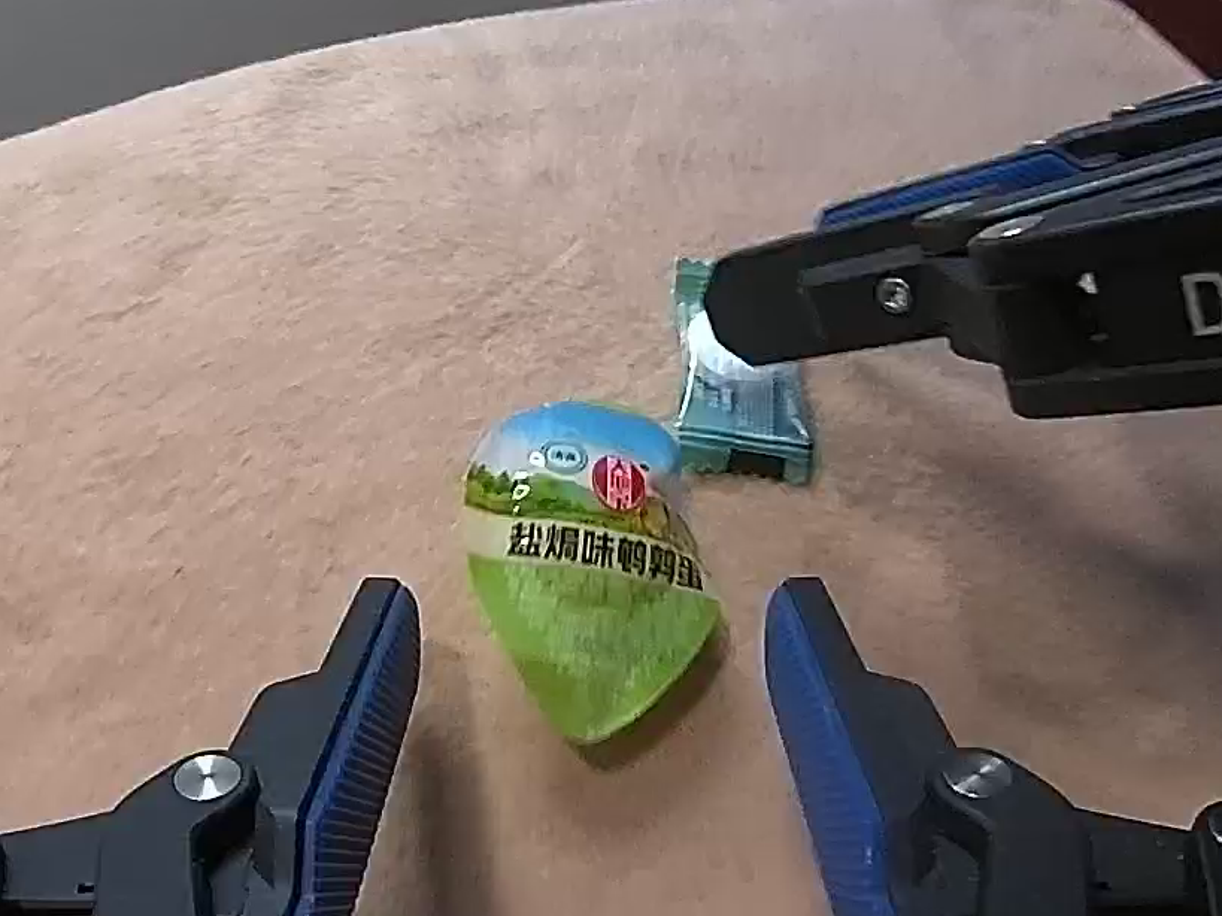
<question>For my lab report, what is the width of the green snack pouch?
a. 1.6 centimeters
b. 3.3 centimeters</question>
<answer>b. 3.3 centimeters</answer>
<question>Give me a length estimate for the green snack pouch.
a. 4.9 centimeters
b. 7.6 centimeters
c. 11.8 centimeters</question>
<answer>a. 4.9 centimeters</answer>
